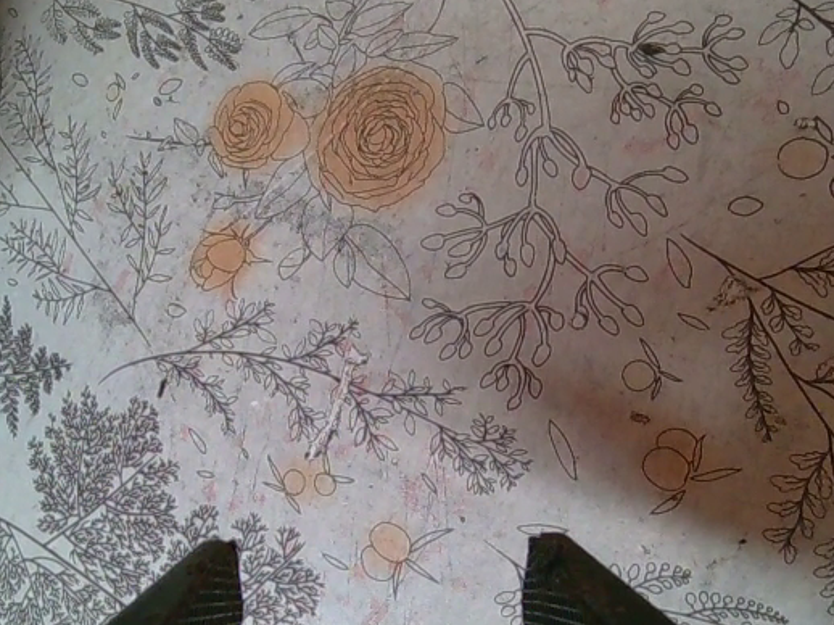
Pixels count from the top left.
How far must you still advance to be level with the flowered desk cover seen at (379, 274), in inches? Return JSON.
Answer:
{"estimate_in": 3.2}
